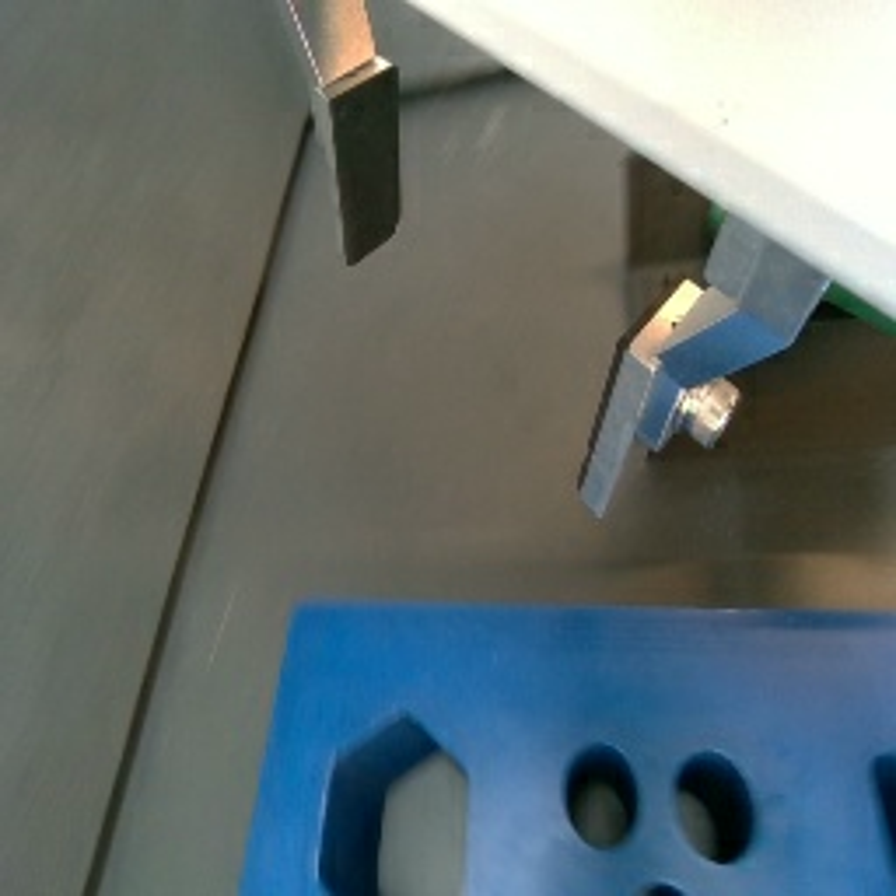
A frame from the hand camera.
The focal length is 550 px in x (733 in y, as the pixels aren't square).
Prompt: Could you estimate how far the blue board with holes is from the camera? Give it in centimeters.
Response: 14.4

